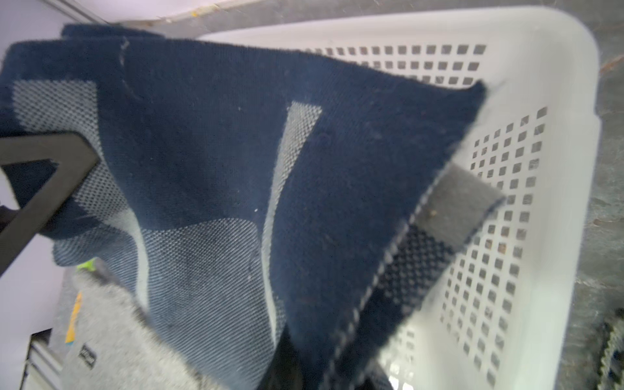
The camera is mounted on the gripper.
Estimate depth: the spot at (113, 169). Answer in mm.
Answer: 112 mm
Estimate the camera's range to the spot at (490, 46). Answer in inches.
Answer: 6 in
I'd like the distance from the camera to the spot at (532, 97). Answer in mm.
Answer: 139 mm
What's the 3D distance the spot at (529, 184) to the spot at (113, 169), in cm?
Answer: 24 cm
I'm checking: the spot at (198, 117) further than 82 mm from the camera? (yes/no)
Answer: yes
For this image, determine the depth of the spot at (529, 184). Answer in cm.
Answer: 14 cm
